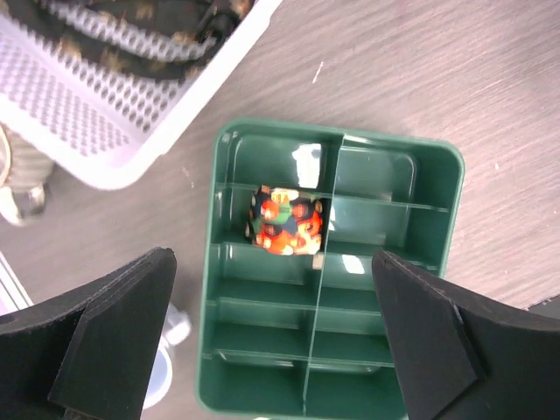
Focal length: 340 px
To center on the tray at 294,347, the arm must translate right.
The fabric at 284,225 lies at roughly 33.1 cm from the camera.
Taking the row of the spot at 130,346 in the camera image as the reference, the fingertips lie above it.
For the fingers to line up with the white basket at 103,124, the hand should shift 18.0 cm left.
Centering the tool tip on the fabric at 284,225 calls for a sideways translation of 0.8 cm right.
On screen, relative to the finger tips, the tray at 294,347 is lower.
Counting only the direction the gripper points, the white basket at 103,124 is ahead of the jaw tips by 21.7 cm.
